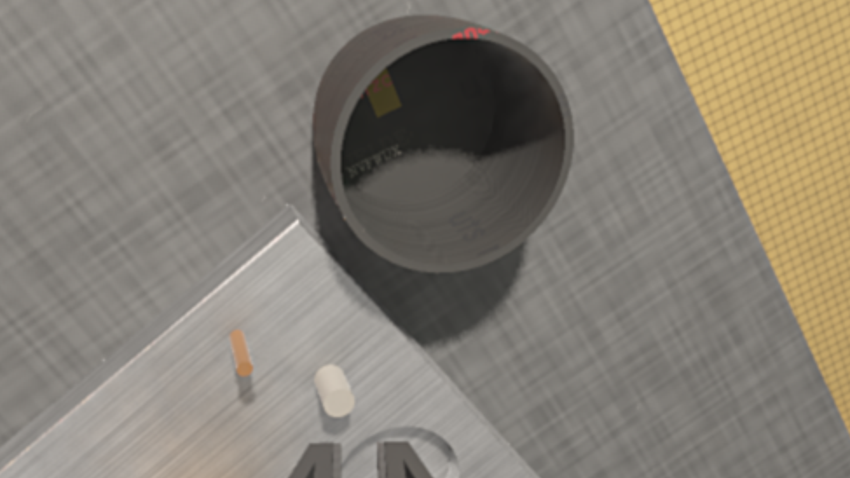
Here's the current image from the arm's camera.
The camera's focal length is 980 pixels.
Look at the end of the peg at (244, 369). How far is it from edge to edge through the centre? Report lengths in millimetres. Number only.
4
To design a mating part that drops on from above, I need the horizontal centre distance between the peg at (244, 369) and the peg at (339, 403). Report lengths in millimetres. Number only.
31
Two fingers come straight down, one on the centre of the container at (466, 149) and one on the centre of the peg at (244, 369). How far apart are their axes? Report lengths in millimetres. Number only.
79
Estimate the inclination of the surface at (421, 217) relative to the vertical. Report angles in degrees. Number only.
8
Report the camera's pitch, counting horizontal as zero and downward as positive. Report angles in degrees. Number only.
63
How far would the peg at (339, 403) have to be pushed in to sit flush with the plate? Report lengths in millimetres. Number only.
14
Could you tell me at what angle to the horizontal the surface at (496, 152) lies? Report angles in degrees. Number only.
80
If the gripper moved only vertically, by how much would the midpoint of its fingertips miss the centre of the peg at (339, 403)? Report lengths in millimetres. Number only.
61
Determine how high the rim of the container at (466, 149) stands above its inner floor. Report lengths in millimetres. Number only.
42
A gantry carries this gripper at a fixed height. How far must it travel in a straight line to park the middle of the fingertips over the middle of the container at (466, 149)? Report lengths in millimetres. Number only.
50
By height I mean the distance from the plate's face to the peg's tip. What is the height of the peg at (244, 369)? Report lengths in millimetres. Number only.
19
